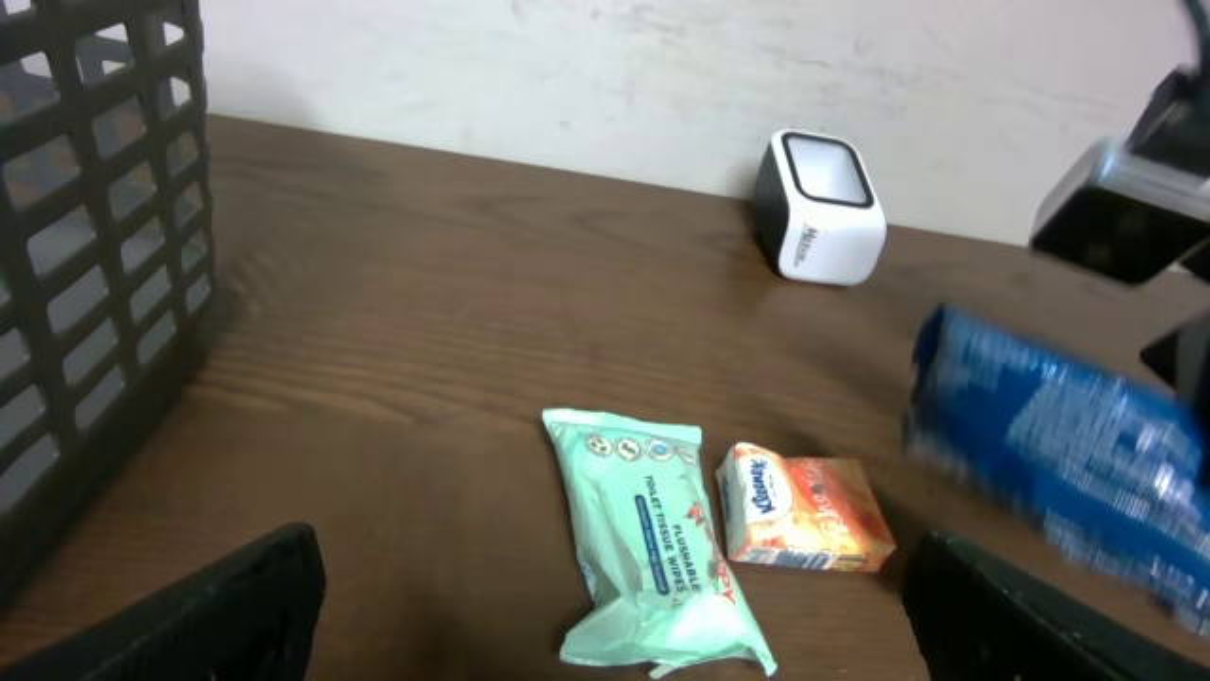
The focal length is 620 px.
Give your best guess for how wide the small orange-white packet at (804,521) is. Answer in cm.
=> Looks like 5.1 centimetres.
